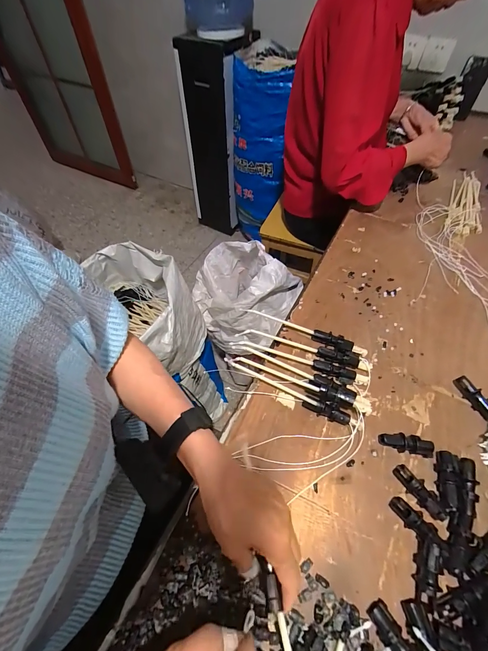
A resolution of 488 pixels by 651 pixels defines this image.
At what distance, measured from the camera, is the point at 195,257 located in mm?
1507

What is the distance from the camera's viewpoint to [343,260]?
614 millimetres

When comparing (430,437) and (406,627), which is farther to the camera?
(430,437)

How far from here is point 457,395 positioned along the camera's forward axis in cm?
44.8

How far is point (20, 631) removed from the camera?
19.0 cm

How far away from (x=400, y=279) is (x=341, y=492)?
0.416m

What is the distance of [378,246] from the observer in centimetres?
64.6

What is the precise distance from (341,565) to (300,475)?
0.099 meters

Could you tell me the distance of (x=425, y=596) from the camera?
318 mm

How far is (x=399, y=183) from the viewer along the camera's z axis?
784mm

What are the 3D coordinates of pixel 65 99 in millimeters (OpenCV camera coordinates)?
(-909, -1151, 1487)

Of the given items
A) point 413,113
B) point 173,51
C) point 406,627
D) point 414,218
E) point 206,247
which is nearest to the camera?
point 406,627

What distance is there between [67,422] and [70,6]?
1620mm

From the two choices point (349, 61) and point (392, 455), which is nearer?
point (392, 455)

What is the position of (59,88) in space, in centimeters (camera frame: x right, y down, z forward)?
(-91.1, -117.1, 144.3)

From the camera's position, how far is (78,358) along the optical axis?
0.243 m

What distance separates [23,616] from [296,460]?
0.968 ft

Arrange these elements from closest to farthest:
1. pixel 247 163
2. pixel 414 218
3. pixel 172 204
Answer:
pixel 414 218
pixel 247 163
pixel 172 204

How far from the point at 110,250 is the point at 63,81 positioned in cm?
120.0

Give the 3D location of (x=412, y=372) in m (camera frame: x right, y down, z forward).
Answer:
(0.272, 0.075, 0.471)

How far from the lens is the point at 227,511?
0.256 m

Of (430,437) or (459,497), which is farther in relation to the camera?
(430,437)

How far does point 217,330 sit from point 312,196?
0.485 m
